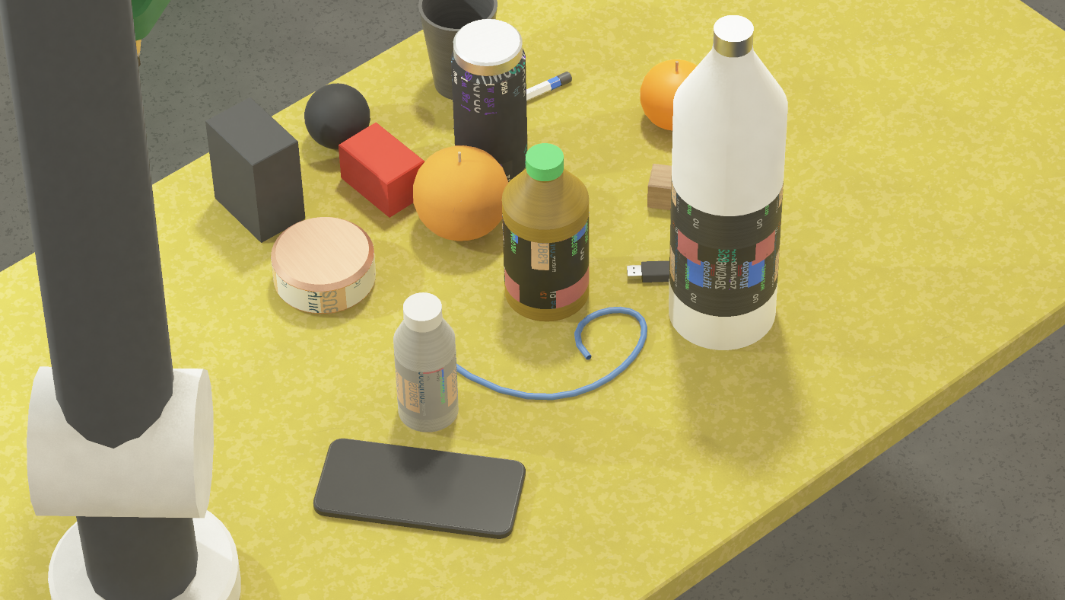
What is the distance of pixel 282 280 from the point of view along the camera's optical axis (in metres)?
2.631

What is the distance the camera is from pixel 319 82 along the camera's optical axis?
154.22 inches

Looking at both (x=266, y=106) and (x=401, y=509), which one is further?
(x=266, y=106)

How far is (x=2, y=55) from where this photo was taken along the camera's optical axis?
12.990 ft

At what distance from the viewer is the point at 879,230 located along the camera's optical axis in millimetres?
2701

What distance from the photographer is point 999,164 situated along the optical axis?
2752mm

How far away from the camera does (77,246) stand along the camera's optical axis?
7.047 ft

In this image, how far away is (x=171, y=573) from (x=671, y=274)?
48.9cm

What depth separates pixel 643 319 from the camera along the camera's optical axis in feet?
8.626

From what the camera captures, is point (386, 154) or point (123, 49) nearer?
point (123, 49)

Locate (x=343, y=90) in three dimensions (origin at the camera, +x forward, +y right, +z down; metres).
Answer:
(2.746, -0.161, -0.179)

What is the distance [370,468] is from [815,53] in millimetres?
612

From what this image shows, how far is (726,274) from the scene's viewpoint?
2.546 meters

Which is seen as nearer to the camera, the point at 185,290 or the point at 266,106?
the point at 185,290

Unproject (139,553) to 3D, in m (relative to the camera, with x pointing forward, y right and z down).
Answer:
(2.350, -0.287, 0.185)

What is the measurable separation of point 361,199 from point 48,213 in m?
0.623

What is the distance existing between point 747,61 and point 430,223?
36.7 cm
